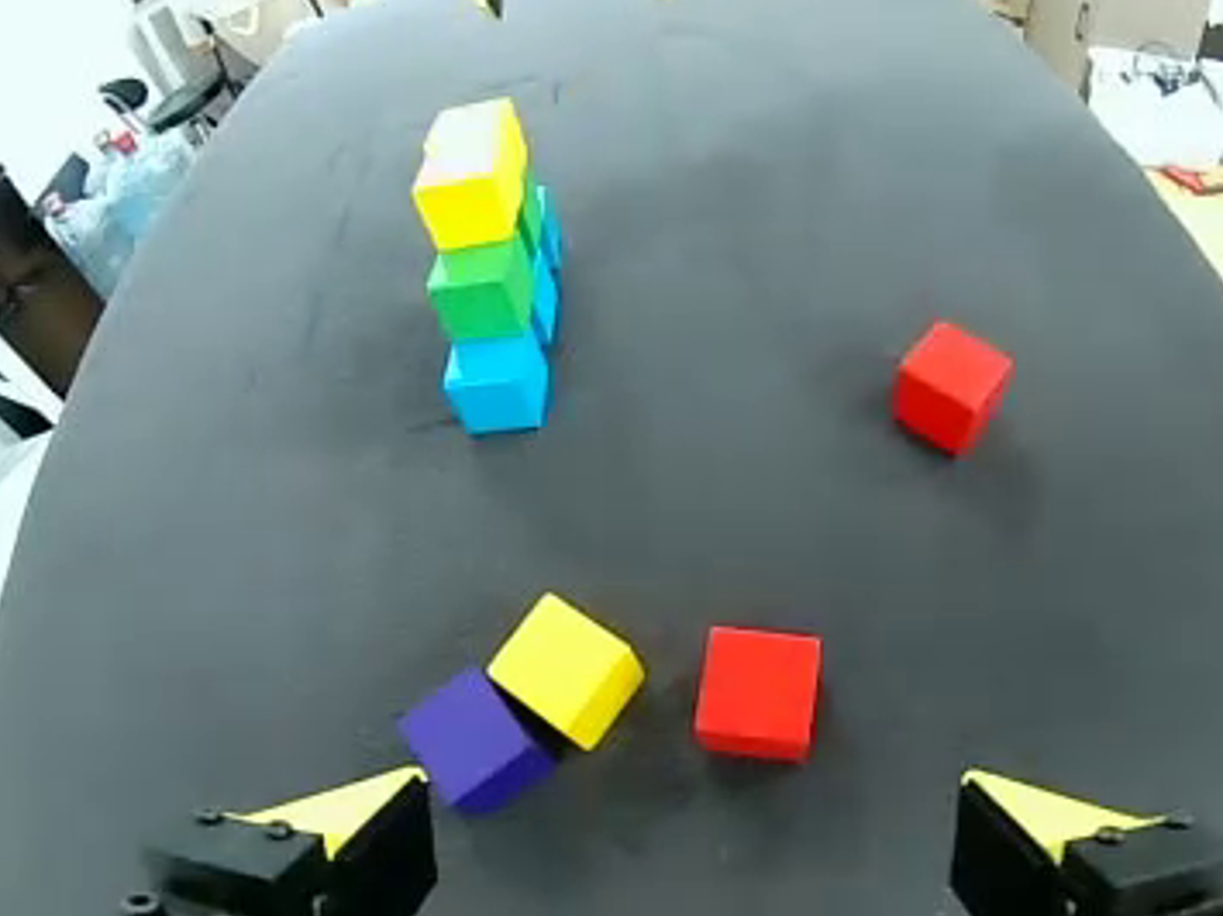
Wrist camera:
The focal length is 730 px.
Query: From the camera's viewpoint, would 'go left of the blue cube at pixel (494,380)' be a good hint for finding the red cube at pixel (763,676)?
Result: no
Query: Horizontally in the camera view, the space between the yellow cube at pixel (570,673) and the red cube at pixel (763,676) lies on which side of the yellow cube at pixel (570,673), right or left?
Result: right
